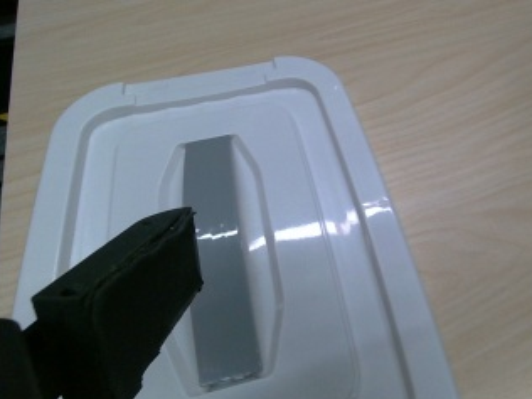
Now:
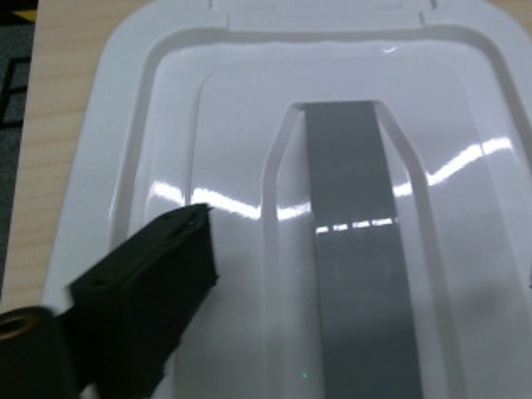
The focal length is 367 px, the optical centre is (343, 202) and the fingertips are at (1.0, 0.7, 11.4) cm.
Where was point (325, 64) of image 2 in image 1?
[201, 116]
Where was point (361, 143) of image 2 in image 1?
[219, 164]
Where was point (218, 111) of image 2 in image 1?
[129, 158]
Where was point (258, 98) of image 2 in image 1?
[156, 145]
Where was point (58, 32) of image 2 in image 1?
[23, 124]
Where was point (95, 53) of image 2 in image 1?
[48, 134]
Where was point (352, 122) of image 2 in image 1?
[215, 151]
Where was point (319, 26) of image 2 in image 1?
[196, 92]
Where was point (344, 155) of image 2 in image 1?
[206, 173]
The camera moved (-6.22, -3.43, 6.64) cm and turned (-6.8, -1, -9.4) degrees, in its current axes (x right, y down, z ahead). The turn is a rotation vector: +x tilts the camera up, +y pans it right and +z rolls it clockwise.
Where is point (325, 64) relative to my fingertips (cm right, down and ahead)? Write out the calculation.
Same point in image 1: (201, 116)
Lens distortion: small
With the camera's turn undone = (201, 116) rotated by (6.8, 1, 9.4) degrees = (223, 47)
Disparity in x = 223 − 325 = -102 px
Pixels from centre = 223 − 343 = -120 px
Depth = (focal length × move right − pixels from centre × move ahead) ÷ disparity = (367 × (-6.22) − (-120) × 6.64) ÷ (-102) = (-2282.74 − (-796.8)) ÷ (-102) = -1485.94 ÷ (-102) = 14.6 cm
Right of the camera = (x − centre x) × depth ÷ focal length = (325 − 343) × 14.6 ÷ 367 = -0.7 cm
Down from the camera = (y − centre y) × depth ÷ focal length = (64 − 202) × 14.6 ÷ 367 = -5.5 cm
From the fingertips = (right, down, depth) − fingertips = (-0.7, -5.5, 14.6) − (1.0, 0.7, 11.4) = (-1.7, -6.2, 3.2) cm
Between the fingers? no
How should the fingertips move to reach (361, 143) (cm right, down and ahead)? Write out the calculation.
Same point in image 1: (219, 164)
Lens distortion: small
With the camera's turn undone = (219, 164) rotated by (6.8, 1, 9.4) degrees = (235, 100)
Disparity in x = 235 − 361 = -126 px
Pixels from centre = 235 − 343 = -108 px
Depth = (focal length × move right − pixels from centre × move ahead) ÷ disparity = (367 × (-6.22) − (-108) × 6.64) ÷ (-126) = (-2282.74 − (-717.12)) ÷ (-126) = -1565.62 ÷ (-126) = 12.4 cm
Right of the camera = (x − centre x) × depth ÷ focal length = (361 − 343) × 12.4 ÷ 367 = 0.6 cm
Down from the camera = (y − centre y) × depth ÷ focal length = (143 − 202) × 12.4 ÷ 367 = -2.0 cm
From the fingertips = (right, down, depth) − fingertips = (0.6, -2.0, 12.4) − (1.0, 0.7, 11.4) = (-0.4, -2.7, 1.0) cm
Between the fingers? no
